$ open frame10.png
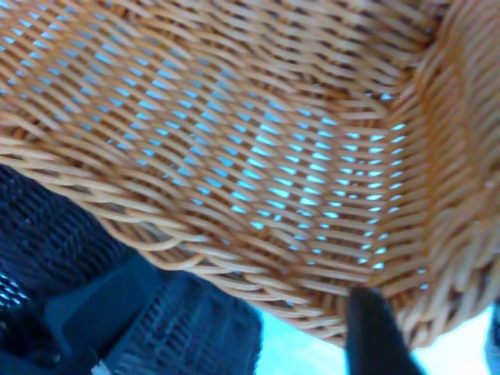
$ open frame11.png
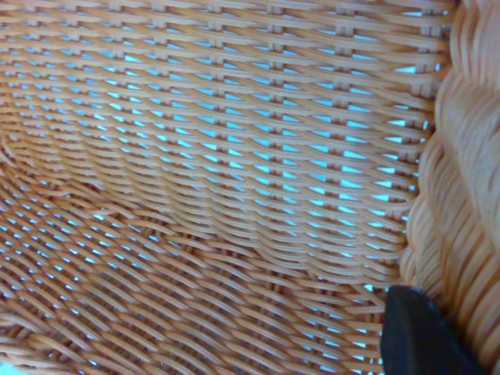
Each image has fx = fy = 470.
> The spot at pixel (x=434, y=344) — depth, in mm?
95mm
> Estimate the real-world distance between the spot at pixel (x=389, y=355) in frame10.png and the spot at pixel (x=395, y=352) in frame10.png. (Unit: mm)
2mm
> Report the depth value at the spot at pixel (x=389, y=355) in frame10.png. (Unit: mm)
92mm
